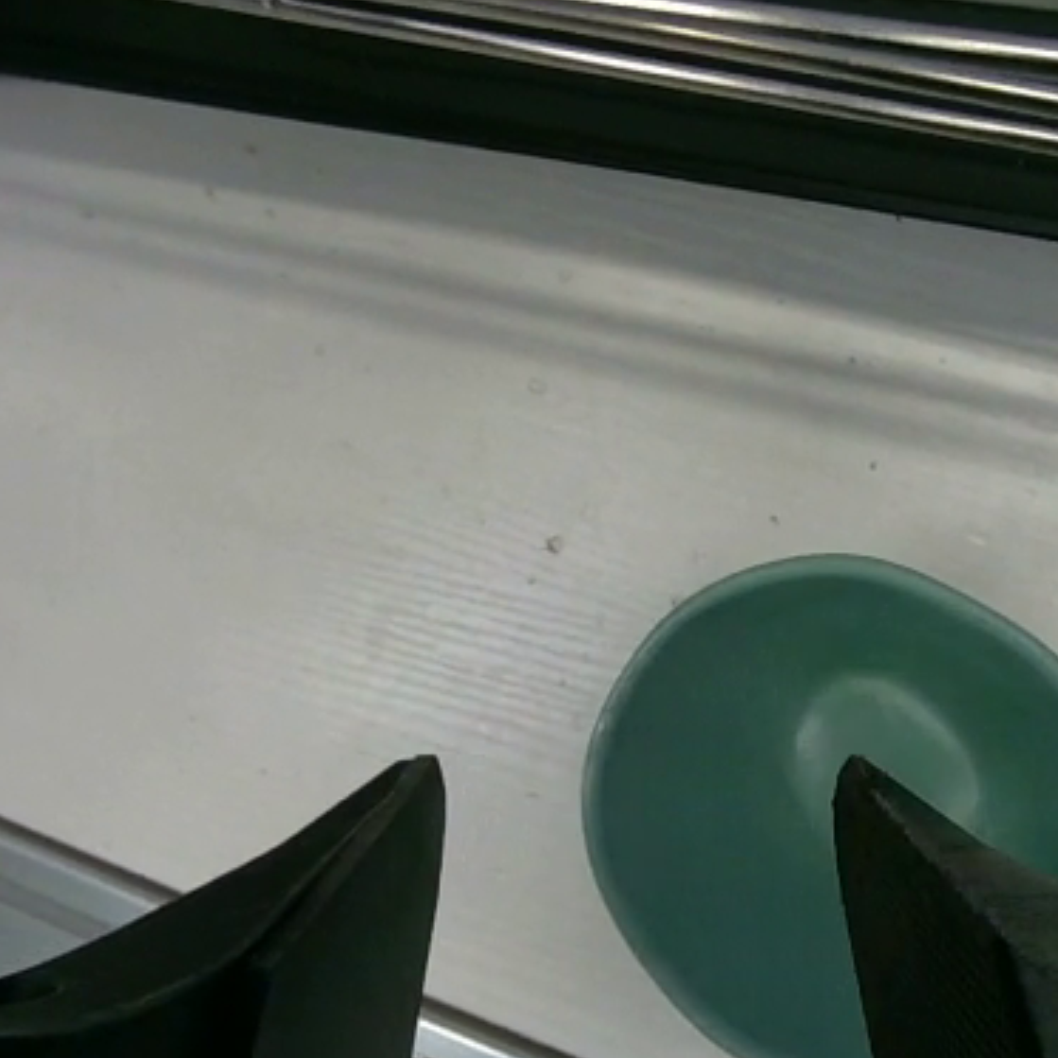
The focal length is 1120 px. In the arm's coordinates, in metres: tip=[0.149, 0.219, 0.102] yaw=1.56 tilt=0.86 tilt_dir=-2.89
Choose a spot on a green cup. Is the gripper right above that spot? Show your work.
Green cup: pixel (806, 662)
Spot straight below the gripper: (742, 711)
Gap right in the picture ≈ 0.011 m
Gap up in the picture ≈ 0.008 m
Picture right, in the arm's axes = (cos(yaw), sin(yaw)) = (cos(1.56), sin(1.56)) = (0.011, 1.000)
Picture up, in the arm's axes = (-sin(yaw), cos(yaw)) = (-1.000, 0.011)
Move = gap right * picture right + gap up * picture up = 0.011 * (0.011, 1.000) + 0.008 * (-1.000, 0.011) = (-0.008, 0.011) m
New position = tip + move = (0.149, 0.219) + (-0.008, 0.011) = (0.141, 0.230) m
Distance to move = sqrt((-0.008)^2 + 0.011^2) = 0.014 m
Lined up (within 0.02 m)? 0.014 < 0.02, so yes
